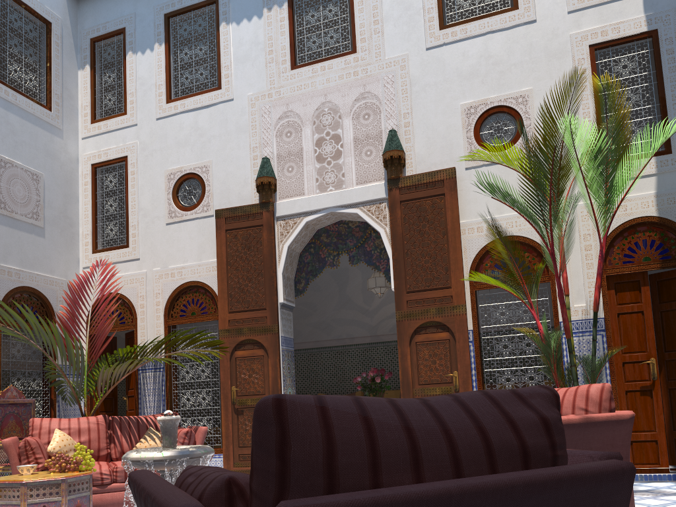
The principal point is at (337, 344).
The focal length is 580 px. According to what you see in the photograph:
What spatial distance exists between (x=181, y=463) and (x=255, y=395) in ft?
8.72

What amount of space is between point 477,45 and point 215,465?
4.29m

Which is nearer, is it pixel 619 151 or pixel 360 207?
pixel 619 151

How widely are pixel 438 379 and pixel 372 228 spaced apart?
156 cm

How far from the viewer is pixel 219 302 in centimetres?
531

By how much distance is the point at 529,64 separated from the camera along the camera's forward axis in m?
4.63

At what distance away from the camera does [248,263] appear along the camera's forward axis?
5280 millimetres

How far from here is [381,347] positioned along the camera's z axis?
7264mm

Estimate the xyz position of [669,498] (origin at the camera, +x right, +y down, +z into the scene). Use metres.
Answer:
(1.96, 0.91, 3.42)

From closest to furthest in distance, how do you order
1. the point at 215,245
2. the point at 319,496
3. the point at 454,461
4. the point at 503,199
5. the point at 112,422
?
the point at 319,496 < the point at 454,461 < the point at 503,199 < the point at 112,422 < the point at 215,245

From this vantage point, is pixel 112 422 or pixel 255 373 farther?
pixel 255 373

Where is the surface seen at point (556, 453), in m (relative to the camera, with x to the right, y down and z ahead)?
(0.35, 0.18, 0.93)

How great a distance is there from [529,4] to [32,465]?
199 inches

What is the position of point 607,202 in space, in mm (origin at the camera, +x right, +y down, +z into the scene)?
(1627, -856, 3488)

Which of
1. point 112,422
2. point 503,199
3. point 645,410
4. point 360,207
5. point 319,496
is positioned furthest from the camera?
point 360,207

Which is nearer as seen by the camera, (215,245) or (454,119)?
(454,119)

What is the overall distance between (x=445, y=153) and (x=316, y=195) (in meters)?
1.17

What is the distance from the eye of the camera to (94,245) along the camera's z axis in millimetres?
6025

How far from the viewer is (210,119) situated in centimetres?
565

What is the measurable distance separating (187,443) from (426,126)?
323 centimetres

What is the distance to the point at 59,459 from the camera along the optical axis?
12.0 feet

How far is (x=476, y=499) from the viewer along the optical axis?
759 mm

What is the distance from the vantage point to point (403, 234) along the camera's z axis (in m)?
4.82
